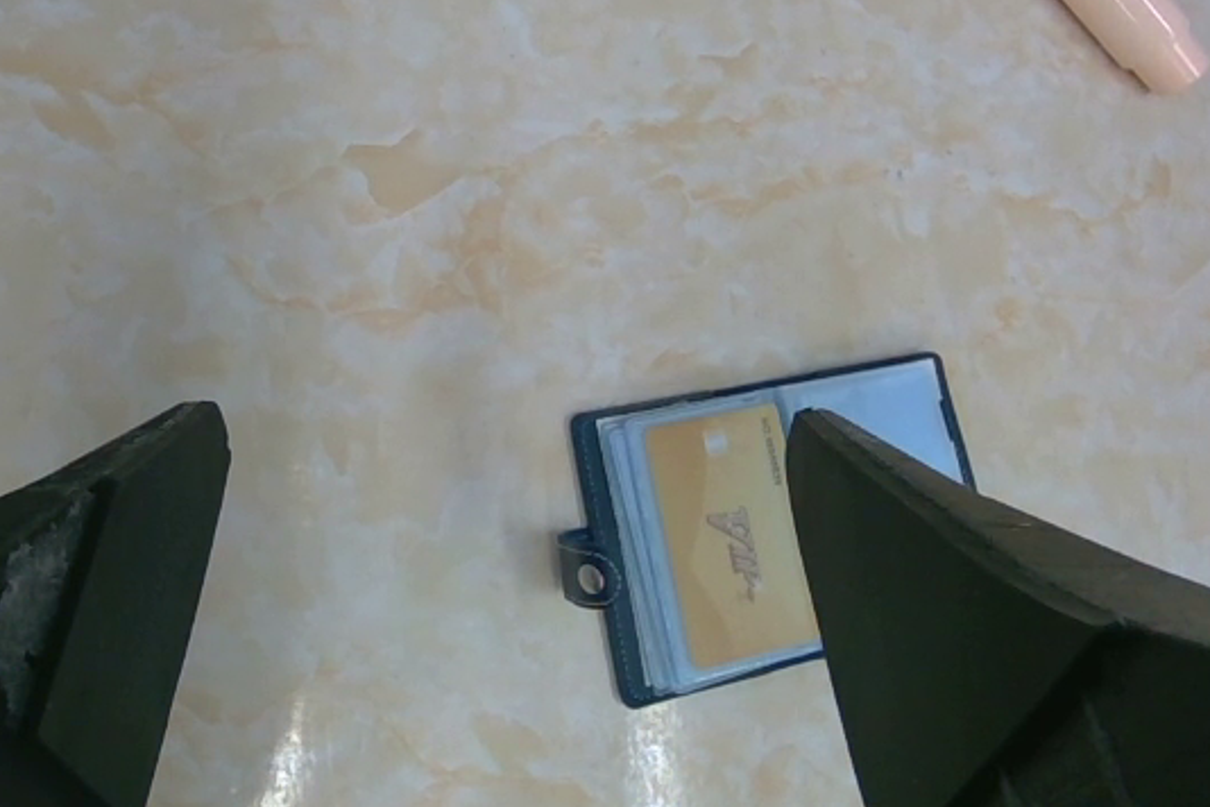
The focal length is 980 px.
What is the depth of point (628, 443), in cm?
34.9
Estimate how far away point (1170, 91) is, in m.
0.44
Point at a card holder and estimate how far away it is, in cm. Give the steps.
Position in the image: (671, 574)
Edge pixels: (738, 389), (793, 663)
Span in the image = sqrt((793 - 738)**2 + (663 - 389)**2) = 279 px
True span ~ 9.9 cm
Depth = focal length * true span / span in the image = 980 * 9.9 / 279 = 34.8 cm
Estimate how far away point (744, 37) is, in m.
0.40
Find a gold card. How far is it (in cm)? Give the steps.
Position in the image: (712, 454)
Edge pixels: (709, 415), (756, 653)
Span in the image = sqrt((756 - 709)**2 + (653 - 415)**2) = 243 px
True span ~ 8.5 cm
Depth = focal length * true span / span in the image = 980 * 8.5 / 243 = 34.3 cm
